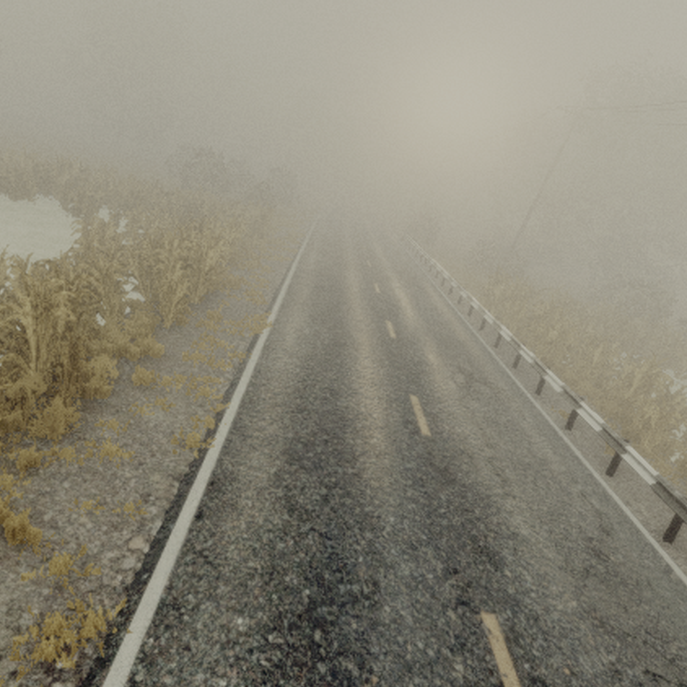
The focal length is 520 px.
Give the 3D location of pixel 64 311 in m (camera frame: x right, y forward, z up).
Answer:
(-4.46, 7.81, 0.51)

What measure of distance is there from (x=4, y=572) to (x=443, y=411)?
28.4ft

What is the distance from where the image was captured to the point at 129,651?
473 cm

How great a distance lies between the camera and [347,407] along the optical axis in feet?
34.4

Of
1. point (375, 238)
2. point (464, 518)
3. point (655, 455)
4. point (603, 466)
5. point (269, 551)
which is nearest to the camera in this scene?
point (269, 551)

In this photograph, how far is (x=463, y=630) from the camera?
20.3ft

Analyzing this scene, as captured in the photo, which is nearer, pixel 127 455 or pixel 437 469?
pixel 127 455

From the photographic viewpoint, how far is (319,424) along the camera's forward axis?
955cm

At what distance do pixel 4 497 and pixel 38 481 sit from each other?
0.46 meters

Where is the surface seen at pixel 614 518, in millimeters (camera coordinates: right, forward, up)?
(4513, 9892, -2885)

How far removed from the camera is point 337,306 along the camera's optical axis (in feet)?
57.6

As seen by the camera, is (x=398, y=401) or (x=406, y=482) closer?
(x=406, y=482)

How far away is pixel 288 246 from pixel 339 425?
63.6 feet

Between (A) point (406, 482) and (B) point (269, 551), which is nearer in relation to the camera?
(B) point (269, 551)

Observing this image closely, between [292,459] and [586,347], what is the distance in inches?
589

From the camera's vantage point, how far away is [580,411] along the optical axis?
1301 centimetres

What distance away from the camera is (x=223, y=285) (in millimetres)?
16850

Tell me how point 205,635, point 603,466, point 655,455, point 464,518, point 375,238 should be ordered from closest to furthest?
point 205,635
point 464,518
point 603,466
point 655,455
point 375,238

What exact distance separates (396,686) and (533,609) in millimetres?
2371

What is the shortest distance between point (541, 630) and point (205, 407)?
5739mm
